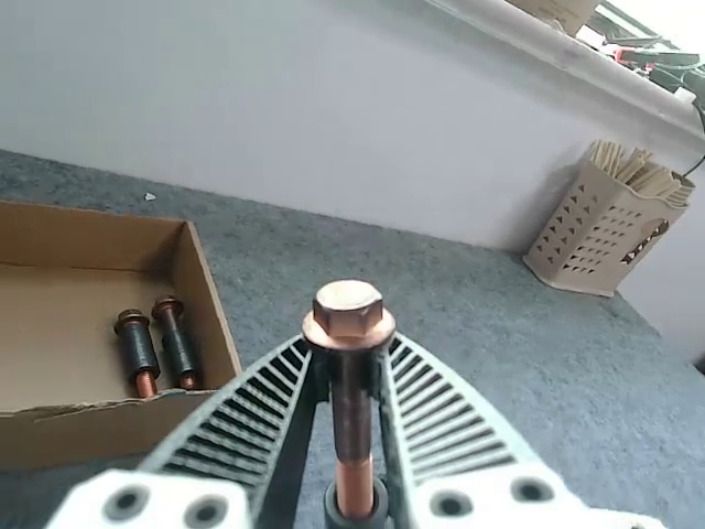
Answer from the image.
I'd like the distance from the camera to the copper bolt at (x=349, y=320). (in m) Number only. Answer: 0.111
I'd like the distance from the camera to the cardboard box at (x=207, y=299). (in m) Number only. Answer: 0.314
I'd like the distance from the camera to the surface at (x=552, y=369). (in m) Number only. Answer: 0.510
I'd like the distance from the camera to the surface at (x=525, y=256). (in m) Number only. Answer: 0.710
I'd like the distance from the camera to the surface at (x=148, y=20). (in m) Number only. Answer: 0.395
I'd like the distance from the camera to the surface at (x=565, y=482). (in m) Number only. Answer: 0.385
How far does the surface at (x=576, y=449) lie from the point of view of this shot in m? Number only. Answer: 0.423
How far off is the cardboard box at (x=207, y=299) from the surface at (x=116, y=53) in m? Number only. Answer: 0.233
